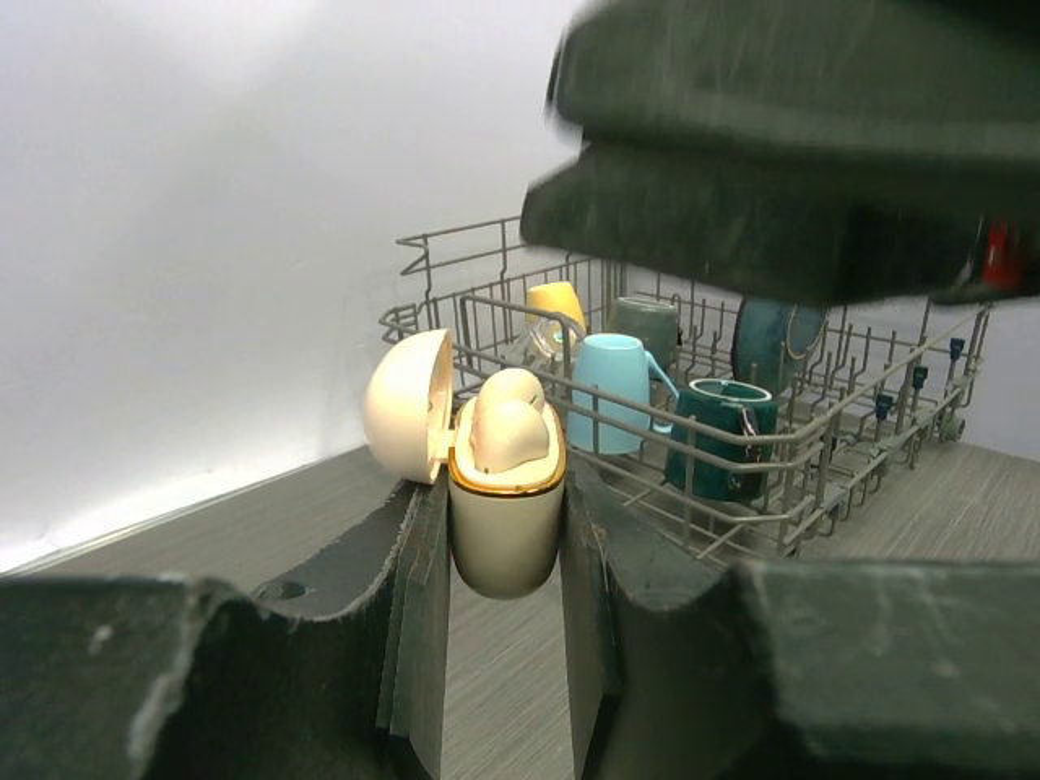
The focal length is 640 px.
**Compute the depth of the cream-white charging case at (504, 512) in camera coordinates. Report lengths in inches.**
Roughly 4.5 in.

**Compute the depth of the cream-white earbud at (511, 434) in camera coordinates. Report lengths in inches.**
Roughly 4.7 in.

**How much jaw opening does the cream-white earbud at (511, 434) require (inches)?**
About 0.6 in.

